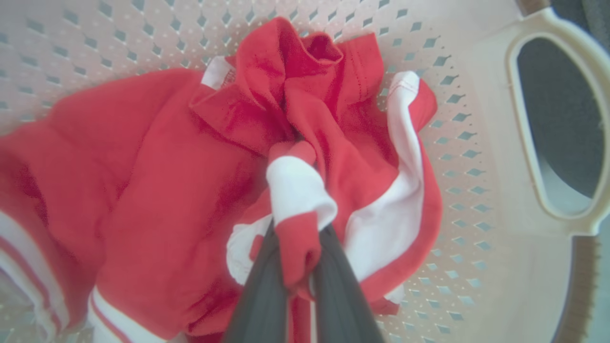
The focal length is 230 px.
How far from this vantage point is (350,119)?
0.508 feet

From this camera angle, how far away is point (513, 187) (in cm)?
12.4

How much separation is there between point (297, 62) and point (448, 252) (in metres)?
0.161

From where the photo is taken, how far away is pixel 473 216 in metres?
0.144

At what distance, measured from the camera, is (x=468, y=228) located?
0.148 m

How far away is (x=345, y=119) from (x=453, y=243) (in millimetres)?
111

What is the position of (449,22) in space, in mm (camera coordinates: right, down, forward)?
(73, -82, 117)

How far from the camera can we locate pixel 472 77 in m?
0.121

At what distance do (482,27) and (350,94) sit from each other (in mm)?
74

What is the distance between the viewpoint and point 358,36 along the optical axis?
0.147 metres

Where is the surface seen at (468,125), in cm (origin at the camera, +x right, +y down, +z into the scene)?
(9.2, -3.2, 13.1)

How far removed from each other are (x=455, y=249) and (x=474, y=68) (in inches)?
4.42

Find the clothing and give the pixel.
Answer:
[190, 157]

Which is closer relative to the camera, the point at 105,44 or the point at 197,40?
the point at 105,44

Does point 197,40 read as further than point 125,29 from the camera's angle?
Yes

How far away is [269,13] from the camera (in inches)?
5.49

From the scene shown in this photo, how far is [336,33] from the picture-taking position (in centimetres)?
15.2
